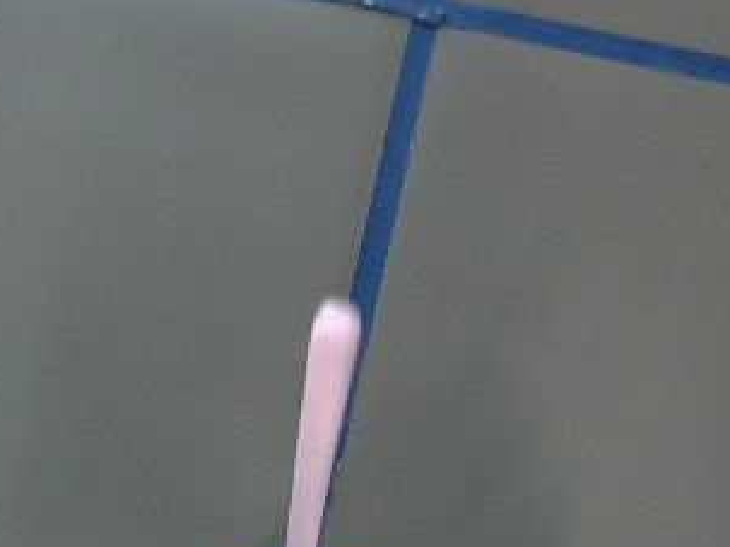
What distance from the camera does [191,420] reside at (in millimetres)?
379

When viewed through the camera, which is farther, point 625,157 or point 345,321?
point 625,157

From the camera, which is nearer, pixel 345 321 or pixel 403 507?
pixel 345 321

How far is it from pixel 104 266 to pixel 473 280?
12.9 cm

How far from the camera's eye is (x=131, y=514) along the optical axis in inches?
14.67

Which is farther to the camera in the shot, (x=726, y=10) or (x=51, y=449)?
(x=726, y=10)

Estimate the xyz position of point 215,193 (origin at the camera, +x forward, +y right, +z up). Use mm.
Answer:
(394, -53, 28)

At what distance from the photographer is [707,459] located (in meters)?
0.388

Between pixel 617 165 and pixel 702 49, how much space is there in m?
0.052

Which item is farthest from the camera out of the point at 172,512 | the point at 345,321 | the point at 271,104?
the point at 271,104

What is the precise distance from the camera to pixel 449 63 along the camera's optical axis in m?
0.407

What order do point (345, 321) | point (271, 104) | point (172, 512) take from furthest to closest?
point (271, 104) → point (172, 512) → point (345, 321)

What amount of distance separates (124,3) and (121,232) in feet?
0.275

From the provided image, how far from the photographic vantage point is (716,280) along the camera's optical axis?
0.399 meters

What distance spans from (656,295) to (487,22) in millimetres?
113

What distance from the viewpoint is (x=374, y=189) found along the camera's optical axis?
0.398 m

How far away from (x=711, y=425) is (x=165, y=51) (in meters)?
0.231

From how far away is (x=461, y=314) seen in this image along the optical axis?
392mm

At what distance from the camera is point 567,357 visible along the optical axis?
39.1 cm

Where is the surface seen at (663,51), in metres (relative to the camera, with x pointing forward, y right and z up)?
(0.413, 0.105, 0.078)

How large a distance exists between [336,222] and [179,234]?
0.055m

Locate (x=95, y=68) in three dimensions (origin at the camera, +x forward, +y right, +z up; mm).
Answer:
(399, -96, 73)

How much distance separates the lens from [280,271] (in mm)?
390
